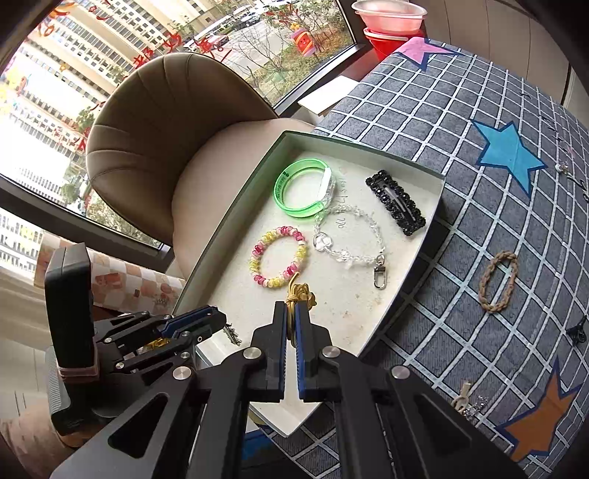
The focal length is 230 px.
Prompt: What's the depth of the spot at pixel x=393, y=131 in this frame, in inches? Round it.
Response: Around 10 in.

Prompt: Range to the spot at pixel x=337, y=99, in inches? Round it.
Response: The depth is 32 in.

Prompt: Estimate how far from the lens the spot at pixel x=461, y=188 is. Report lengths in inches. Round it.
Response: Its depth is about 7 in.

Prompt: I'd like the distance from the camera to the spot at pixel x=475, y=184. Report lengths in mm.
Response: It's about 181 mm away.

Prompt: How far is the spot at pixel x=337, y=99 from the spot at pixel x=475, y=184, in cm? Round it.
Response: Estimated: 86 cm.

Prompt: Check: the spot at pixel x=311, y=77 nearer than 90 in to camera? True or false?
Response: true

